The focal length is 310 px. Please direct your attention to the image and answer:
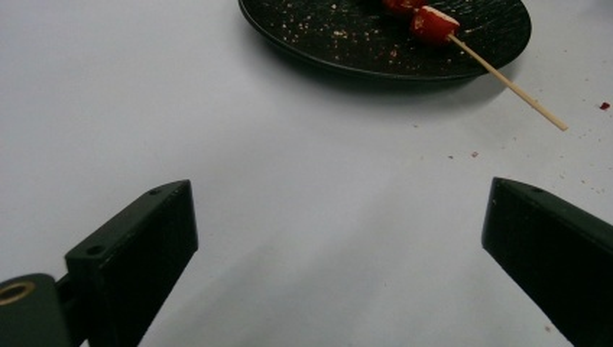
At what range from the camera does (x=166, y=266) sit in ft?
0.245

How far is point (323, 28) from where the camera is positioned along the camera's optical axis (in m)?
0.217

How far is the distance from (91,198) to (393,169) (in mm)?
145

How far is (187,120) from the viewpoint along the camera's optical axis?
0.571 ft

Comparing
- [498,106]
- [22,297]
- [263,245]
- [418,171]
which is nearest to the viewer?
[22,297]

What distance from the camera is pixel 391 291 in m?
0.124

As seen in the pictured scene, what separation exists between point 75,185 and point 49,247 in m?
0.031

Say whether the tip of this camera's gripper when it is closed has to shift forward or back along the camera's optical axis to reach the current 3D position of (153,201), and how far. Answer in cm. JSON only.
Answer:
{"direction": "back", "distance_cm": 3.8}

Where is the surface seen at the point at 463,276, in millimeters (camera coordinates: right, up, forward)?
(66, -43, 129)

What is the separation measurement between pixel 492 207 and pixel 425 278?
51 millimetres

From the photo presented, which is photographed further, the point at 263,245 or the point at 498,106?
the point at 498,106

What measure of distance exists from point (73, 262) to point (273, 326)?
7.9cm

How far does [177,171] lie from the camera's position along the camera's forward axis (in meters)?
0.153

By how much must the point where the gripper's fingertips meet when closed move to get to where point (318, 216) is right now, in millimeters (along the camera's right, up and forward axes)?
(-5, -13, 30)

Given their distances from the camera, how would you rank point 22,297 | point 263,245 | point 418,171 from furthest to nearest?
point 418,171 → point 263,245 → point 22,297

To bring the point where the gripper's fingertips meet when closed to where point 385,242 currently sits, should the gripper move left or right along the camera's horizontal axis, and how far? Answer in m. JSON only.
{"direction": "right", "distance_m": 0.024}

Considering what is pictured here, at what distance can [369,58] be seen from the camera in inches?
7.57

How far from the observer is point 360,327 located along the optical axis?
0.115 meters

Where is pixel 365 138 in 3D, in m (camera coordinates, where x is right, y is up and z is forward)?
(0.033, 0.019, 0.173)

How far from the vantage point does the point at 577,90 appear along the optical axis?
207mm

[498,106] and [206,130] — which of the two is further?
[498,106]

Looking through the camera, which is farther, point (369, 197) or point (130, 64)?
point (130, 64)

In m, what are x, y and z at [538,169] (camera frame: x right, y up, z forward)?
(0.124, 0.002, 0.165)

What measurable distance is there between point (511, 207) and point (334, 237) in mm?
71

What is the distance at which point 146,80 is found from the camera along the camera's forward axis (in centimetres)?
19.3

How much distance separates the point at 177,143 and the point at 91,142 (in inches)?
1.72

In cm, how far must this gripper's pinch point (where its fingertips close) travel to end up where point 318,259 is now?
3.5
